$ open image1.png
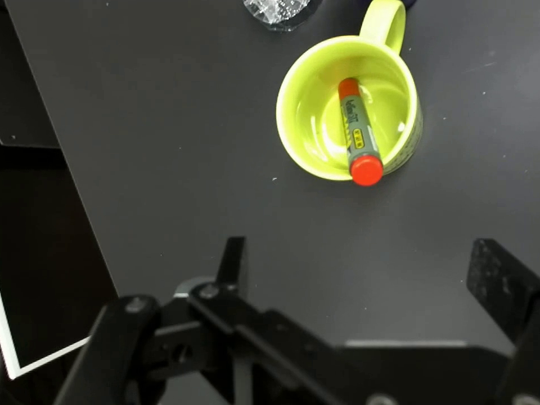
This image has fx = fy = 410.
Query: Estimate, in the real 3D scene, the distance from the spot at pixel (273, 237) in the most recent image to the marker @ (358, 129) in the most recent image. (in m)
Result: 0.163
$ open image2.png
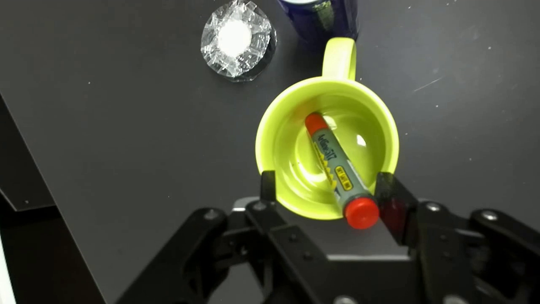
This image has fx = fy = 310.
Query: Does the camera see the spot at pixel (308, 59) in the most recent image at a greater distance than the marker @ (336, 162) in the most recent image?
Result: Yes
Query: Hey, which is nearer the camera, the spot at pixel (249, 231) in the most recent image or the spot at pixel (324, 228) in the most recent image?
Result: spot at pixel (249, 231) in the most recent image
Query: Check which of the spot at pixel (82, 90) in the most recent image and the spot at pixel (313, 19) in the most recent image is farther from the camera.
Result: spot at pixel (82, 90) in the most recent image
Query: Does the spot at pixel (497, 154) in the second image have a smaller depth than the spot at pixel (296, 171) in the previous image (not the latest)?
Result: Yes
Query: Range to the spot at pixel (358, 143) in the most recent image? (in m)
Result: 0.245
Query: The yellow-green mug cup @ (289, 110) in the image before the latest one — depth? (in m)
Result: 0.276
